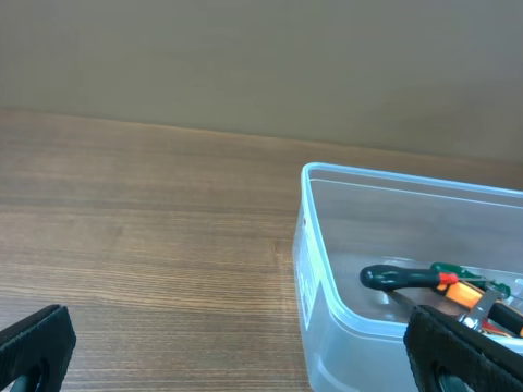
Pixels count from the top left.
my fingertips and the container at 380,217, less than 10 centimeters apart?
nope
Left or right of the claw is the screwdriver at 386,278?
To bring the tool in line with the screwdriver at 386,278, nudge it right.
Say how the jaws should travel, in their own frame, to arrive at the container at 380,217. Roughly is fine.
The fingertips will meet the container at 380,217 after a gripper-frame move of 14 centimeters to the right, 10 centimeters down and 24 centimeters forward.
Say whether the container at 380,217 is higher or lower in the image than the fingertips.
In the image, the container at 380,217 appears higher than the fingertips.
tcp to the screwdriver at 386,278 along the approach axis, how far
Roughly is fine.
Looking down the gripper's axis, the fingertips are behind the screwdriver at 386,278 by 18 centimeters.
